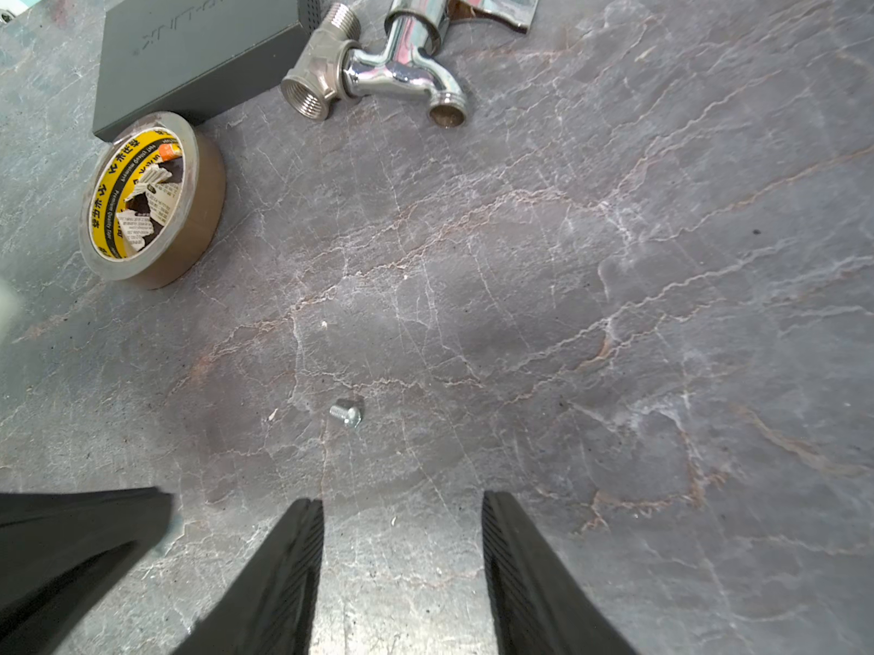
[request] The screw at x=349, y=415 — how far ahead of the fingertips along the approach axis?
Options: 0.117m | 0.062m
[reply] 0.062m
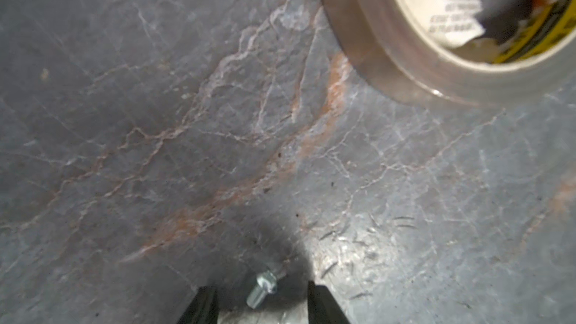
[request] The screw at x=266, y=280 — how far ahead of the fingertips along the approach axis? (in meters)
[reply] 0.005m
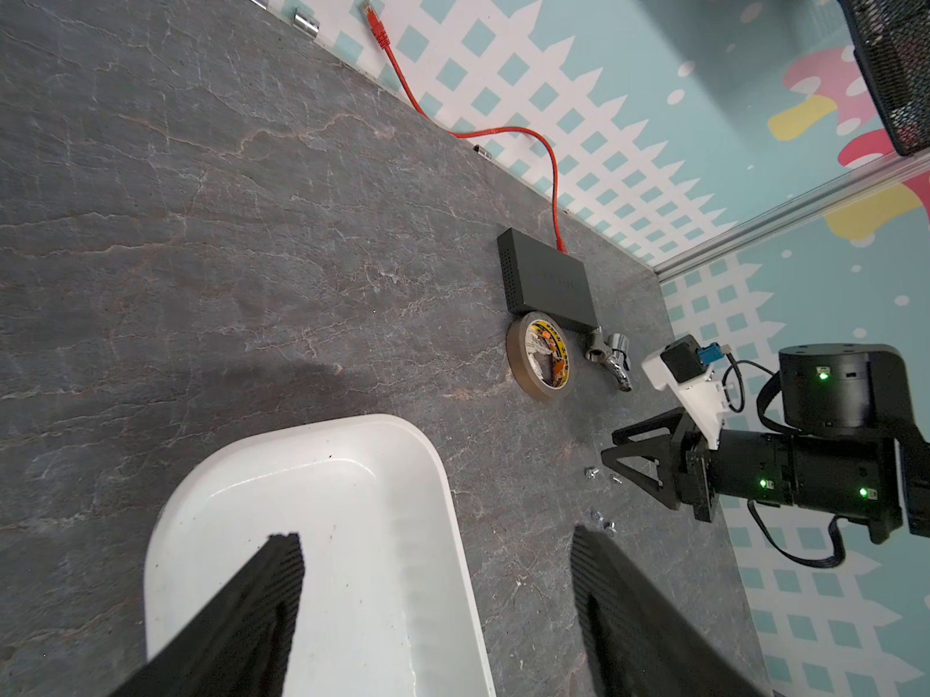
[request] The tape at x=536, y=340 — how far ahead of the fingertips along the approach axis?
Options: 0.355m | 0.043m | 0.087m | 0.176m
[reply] 0.355m
